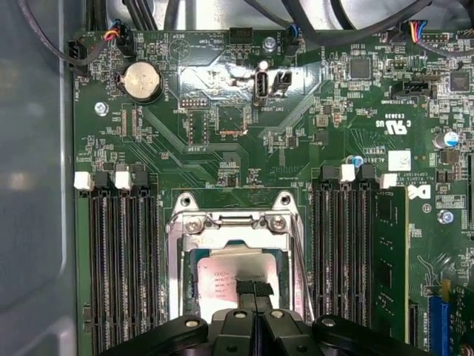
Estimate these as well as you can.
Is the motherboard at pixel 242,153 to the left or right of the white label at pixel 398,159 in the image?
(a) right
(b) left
(b) left
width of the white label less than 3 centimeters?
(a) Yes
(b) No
(a) Yes
